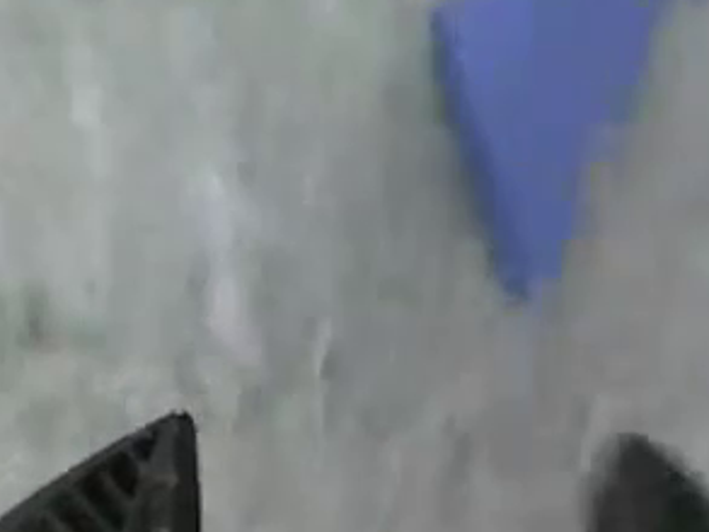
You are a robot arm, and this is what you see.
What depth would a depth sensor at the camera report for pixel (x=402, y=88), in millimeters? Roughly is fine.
184

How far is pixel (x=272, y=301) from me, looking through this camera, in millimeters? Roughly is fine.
183

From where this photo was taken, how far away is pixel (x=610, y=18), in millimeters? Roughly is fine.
185

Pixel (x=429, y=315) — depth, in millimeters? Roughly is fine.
190

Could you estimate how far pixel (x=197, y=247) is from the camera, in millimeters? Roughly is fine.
179

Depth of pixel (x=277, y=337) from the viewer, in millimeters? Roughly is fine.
183

